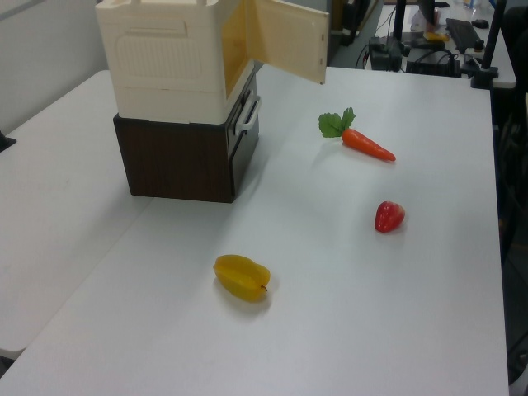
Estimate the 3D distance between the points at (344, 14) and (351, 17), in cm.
1.7
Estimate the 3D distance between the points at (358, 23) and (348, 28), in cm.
4.7
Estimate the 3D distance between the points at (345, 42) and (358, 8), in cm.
7.4
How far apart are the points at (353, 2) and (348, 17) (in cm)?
3.2
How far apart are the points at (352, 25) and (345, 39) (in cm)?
4.4
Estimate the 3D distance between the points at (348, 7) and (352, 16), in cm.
2.3
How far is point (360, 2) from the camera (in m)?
1.032
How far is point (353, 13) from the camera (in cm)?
101.7
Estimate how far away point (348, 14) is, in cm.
102.4
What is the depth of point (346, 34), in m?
1.075
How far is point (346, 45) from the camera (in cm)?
109.3
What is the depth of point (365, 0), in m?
1.034
